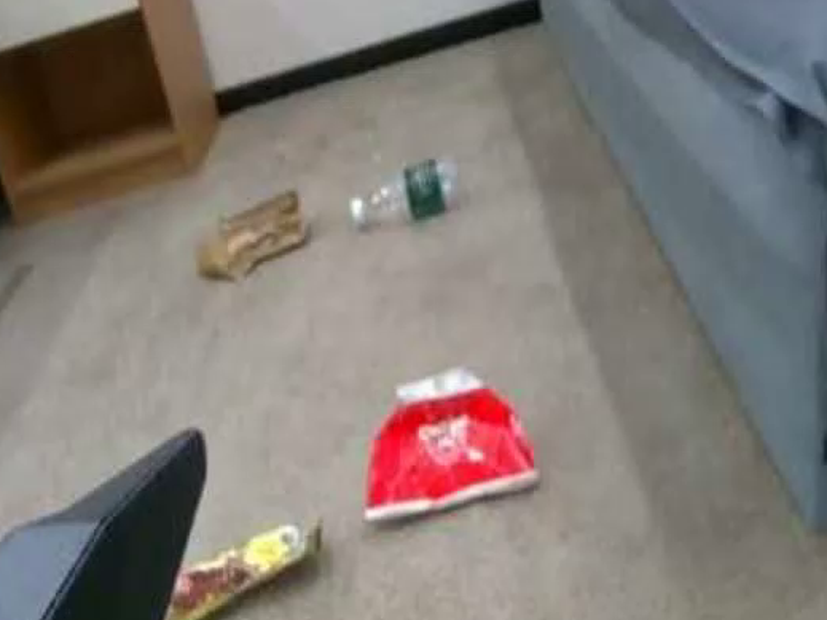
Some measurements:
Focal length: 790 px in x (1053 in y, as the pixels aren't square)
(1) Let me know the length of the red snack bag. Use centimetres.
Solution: approximately 14.9 centimetres
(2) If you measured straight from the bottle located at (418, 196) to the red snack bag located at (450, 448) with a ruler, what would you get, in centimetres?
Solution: approximately 54.1 centimetres
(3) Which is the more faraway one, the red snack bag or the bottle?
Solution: the bottle
